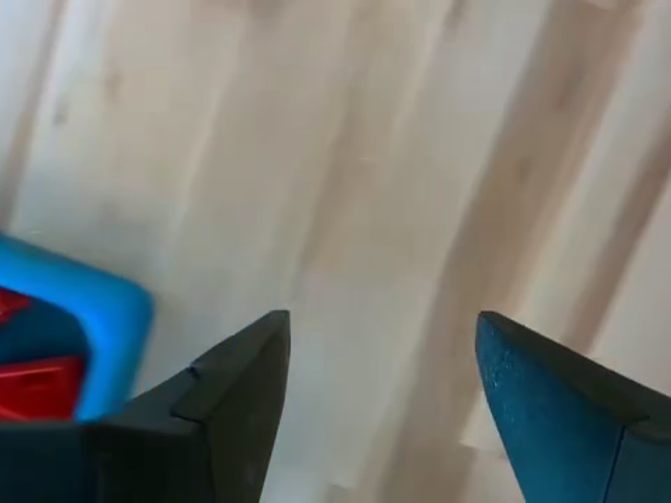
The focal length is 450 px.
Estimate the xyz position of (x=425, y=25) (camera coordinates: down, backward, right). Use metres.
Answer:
(-0.109, -0.217, 0.043)

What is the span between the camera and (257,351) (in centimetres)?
8.0

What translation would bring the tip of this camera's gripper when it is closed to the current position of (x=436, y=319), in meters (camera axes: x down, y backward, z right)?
(0.015, -0.127, 0.040)

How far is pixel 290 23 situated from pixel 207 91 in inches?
2.07

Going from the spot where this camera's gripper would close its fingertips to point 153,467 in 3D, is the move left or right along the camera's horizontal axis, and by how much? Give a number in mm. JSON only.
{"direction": "left", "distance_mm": 30}

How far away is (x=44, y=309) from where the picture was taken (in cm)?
24.7

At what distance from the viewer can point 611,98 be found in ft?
0.707

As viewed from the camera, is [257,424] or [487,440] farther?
[487,440]

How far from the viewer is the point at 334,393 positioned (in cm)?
24.5

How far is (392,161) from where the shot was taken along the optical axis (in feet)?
0.742

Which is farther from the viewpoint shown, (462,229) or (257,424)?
(462,229)

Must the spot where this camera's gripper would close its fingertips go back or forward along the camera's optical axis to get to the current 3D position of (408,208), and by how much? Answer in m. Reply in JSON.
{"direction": "forward", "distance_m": 0.120}

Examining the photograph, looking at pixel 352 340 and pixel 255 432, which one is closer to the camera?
pixel 255 432

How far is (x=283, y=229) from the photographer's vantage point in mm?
234

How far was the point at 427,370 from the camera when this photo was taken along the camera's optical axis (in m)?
0.240

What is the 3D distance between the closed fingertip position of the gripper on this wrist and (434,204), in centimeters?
13.2

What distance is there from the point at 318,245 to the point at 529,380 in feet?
0.528

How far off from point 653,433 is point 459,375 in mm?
190

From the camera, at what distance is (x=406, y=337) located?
23.8 cm

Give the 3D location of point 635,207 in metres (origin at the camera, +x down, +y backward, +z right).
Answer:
(-0.022, -0.221, 0.151)

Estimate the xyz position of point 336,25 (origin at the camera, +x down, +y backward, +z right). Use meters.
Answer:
(-0.109, -0.220, 0.000)

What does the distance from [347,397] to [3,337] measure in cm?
19.0

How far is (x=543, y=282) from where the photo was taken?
0.229 m

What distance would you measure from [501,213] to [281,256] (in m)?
0.114

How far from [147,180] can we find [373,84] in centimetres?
12.5
